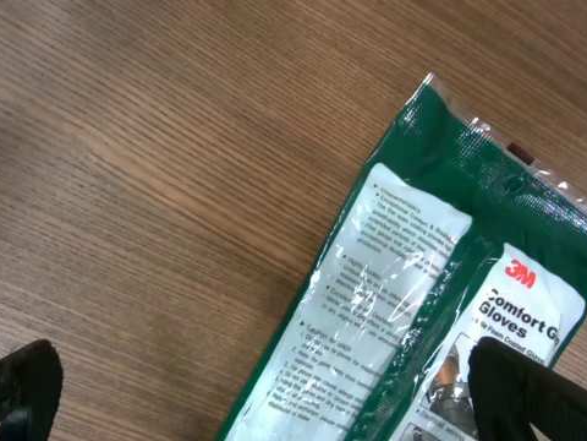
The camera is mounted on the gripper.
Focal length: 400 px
How far away along the pointing direction is the packet at (468,246) from the gripper fingertips?
(A) 41 millimeters
(B) 87 millimeters

B

Horizontal alignment with the packet at (468,246) requires moving which way, left or right?
(A) right
(B) left

A

